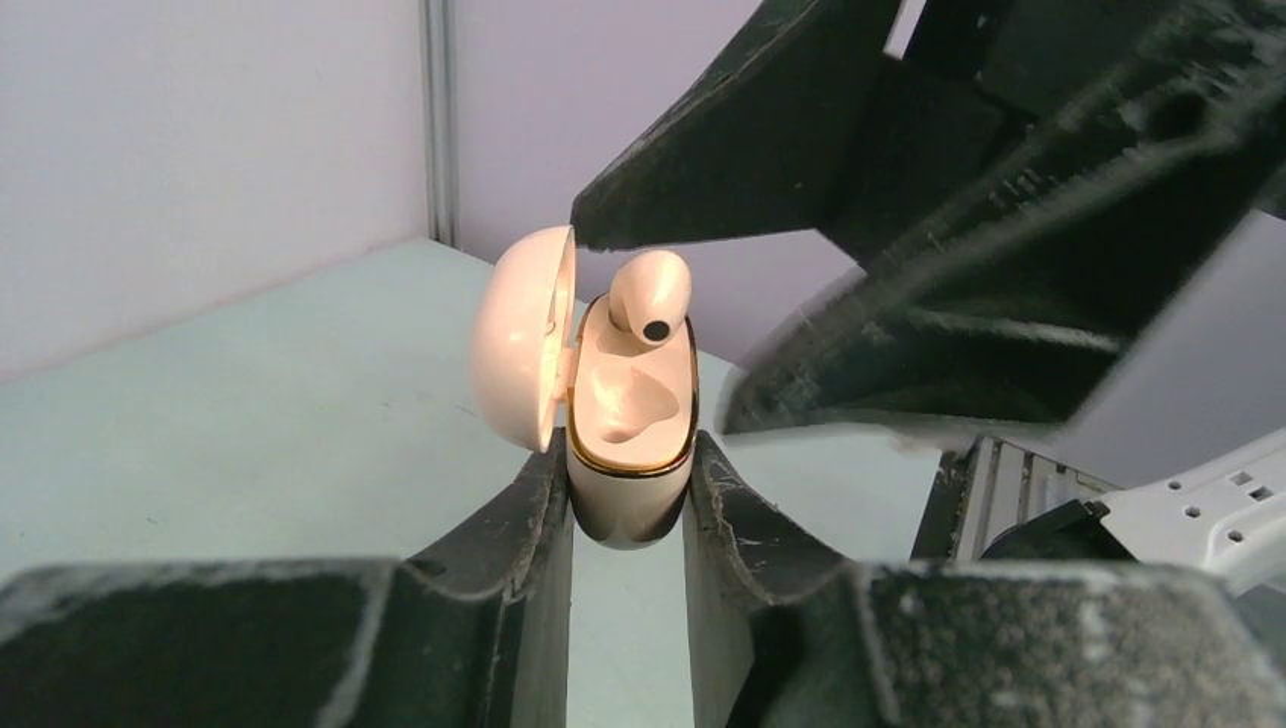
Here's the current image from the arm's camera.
<question>Can I get the width of the earbud at pixel <649, 296>, in inches?</question>
<answer>0.6 inches</answer>
<question>Looking at this photo, is the earbud at pixel <649, 296> or the lid at pixel <520, 357> farther from where the picture was taken?</question>
<answer>The earbud</answer>
<question>depth from camera for the beige-pink charging case at pixel <622, 382>
(Unit: inches)</question>
<answer>4.6 inches</answer>
